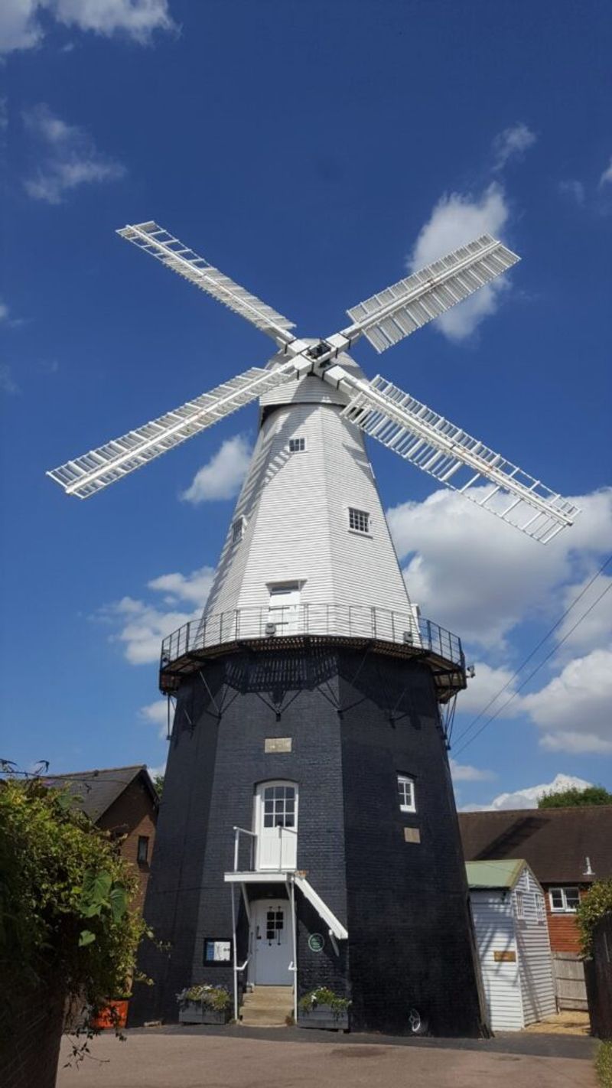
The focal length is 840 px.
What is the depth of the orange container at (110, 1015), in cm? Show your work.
Edge pixels: (92, 1021), (126, 1021)
Actual size: about 29.5 cm
Size in pixels = 126 - 92 = 34 px
Depth = focal length * actual size / size in pixels = 840 * 29.5 / 34 = 728.8 cm
